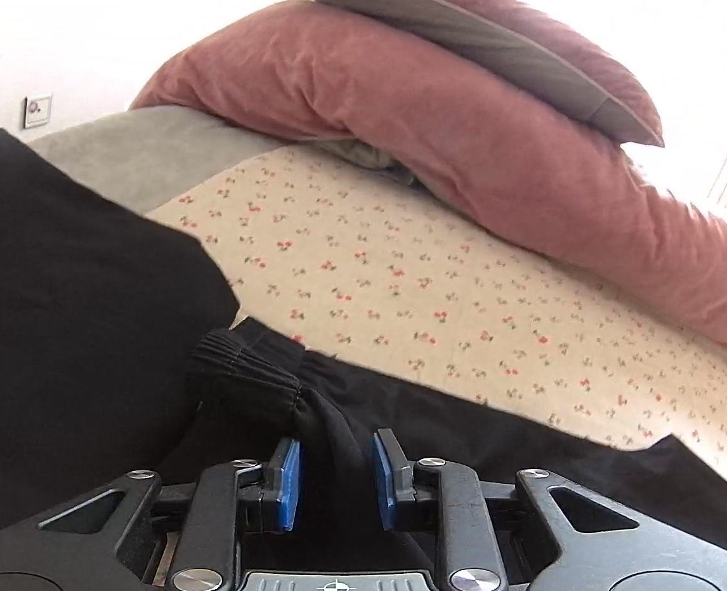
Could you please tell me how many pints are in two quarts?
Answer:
There are four pints in two quarts.
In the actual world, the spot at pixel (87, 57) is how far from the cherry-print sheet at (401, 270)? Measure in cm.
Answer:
113 centimetres
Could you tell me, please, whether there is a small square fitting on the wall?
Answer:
Yes, there is.
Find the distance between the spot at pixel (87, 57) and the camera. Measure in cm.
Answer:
100 centimetres
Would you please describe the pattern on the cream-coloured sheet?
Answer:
It has small red cherry-like motifs with green details scattered across it.
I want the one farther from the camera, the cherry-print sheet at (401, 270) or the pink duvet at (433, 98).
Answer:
the pink duvet
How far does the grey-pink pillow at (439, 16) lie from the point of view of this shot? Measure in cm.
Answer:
58 centimetres
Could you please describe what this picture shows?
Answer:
A robotic gripper with blue-tipped fingers is held over black fabric on a soft surface with a cream printed sheet, with pink and grey cushions or bedding behind it.
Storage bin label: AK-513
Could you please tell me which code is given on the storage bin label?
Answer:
AK-513
